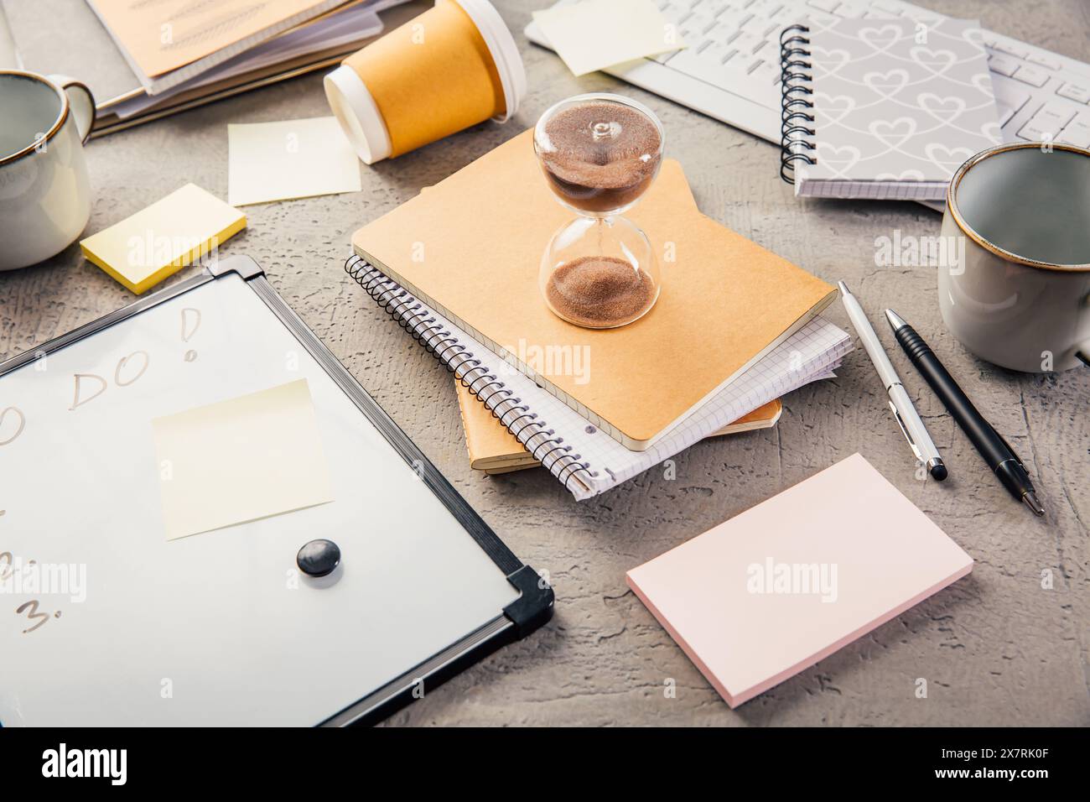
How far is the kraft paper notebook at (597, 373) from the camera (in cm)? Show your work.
Opposite edges: (353, 237), (833, 295)
Physical size across the view ≈ 39.2 cm
Apparent size = sqrt((833 - 353)^2 + (295 - 237)^2) = 483 px
Focal length ≈ 910 px
Distance from the camera = focal length * physical size / apparent size = 910 * 39.2 / 483 = 73.9 cm
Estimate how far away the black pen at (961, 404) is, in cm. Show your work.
Opposite edges: (890, 309), (1043, 514)
Physical size across the view ≈ 19.1 cm
Apparent size = sqrt((1043 - 890)^2 + (514 - 309)^2) = 256 px
Distance from the camera = focal length * physical size / apparent size = 910 * 19.1 / 256 = 67.9 cm
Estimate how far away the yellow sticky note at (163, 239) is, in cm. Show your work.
Opposite edges: (103, 271), (228, 204)
Physical size across the view ≈ 13.3 cm
Apparent size = sqrt((228 - 103)^2 + (271 - 204)^2) = 142 px
Distance from the camera = focal length * physical size / apparent size = 910 * 13.3 / 142 = 85.2 cm
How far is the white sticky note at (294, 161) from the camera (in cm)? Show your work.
Opposite edges: (227, 171), (360, 161)
Physical size across the view ≈ 13.6 cm
Apparent size = sqrt((360 - 227)^2 + (171 - 161)^2) = 133 px
Distance from the camera = focal length * physical size / apparent size = 910 * 13.6 / 133 = 93.1 cm
